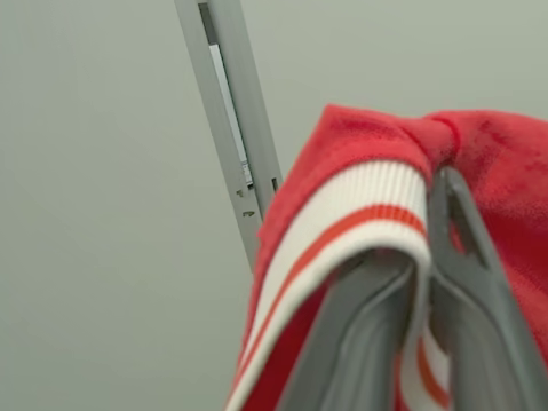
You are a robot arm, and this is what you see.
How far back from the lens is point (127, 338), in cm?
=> 68.2 cm
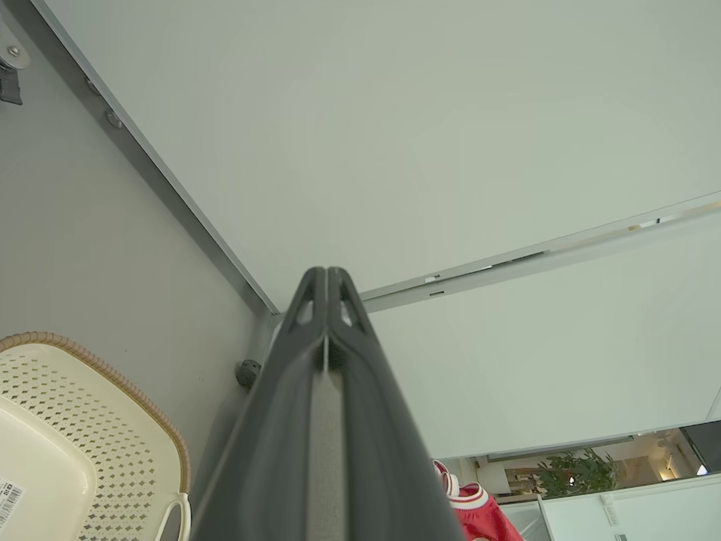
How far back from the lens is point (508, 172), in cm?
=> 72.1 cm
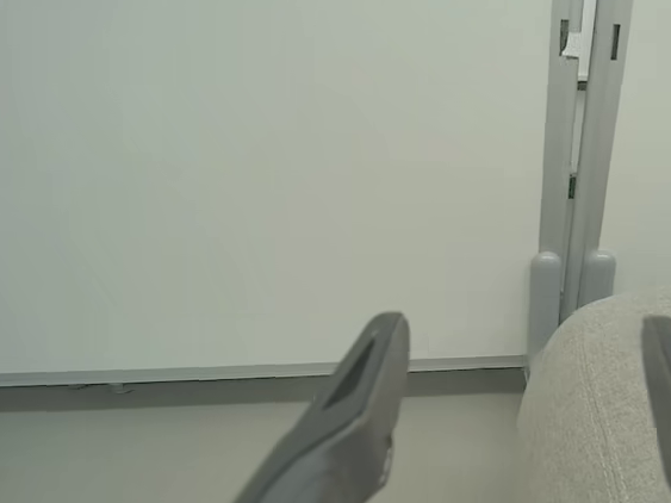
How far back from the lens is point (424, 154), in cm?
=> 65.6 cm
